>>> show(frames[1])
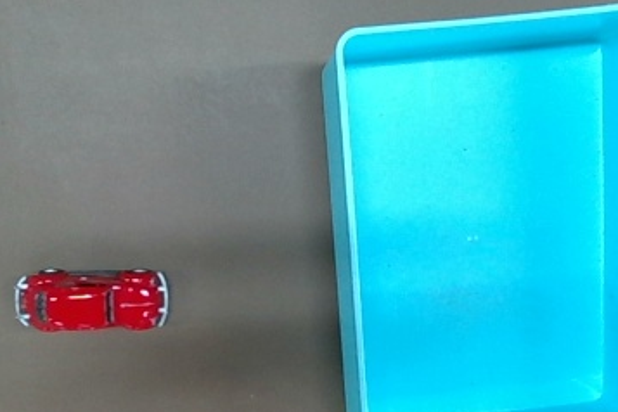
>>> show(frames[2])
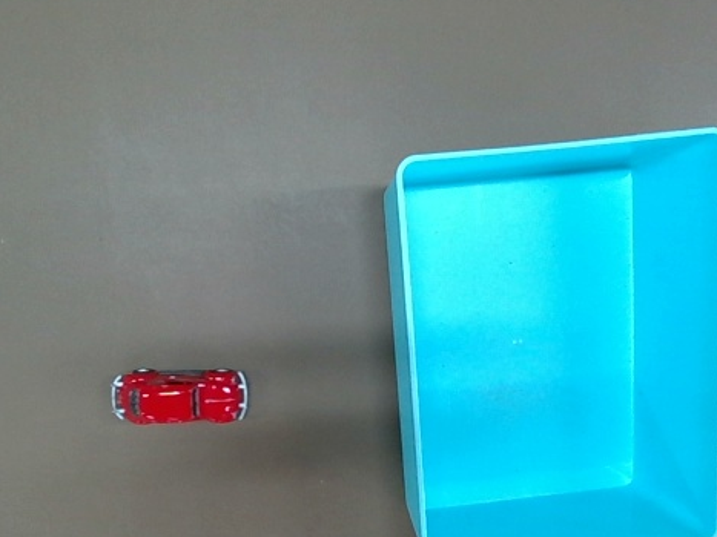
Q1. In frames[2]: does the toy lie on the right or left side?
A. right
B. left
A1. B

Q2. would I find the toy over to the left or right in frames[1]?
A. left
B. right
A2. A

